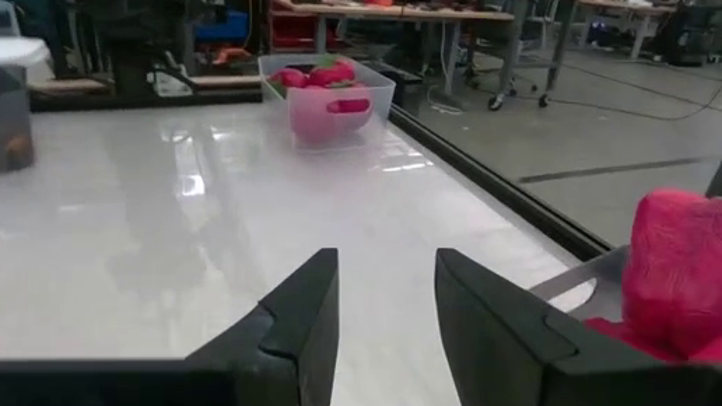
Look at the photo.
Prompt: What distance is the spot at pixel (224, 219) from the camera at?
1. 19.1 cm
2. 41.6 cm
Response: 2.

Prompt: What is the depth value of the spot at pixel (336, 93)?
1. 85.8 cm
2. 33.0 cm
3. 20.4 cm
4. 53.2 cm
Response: 4.

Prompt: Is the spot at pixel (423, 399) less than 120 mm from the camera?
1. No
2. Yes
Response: 1.

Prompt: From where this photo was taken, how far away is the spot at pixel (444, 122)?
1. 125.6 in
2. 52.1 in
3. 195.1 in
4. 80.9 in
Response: 1.

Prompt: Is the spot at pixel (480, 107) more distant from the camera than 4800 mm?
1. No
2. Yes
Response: 1.

